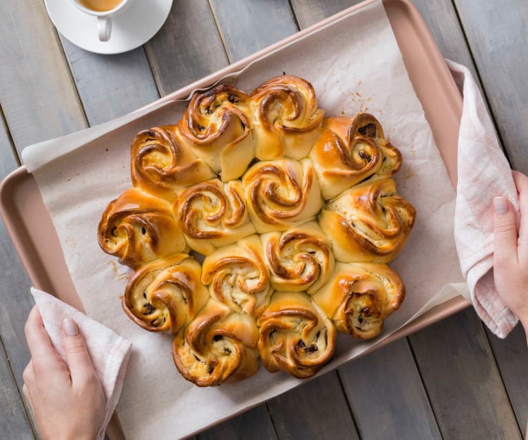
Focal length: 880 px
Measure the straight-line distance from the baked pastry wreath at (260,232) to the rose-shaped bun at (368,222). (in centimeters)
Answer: 11.1
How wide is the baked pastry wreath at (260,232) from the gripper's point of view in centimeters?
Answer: 30.7
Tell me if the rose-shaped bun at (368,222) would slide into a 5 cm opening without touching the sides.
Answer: Nope
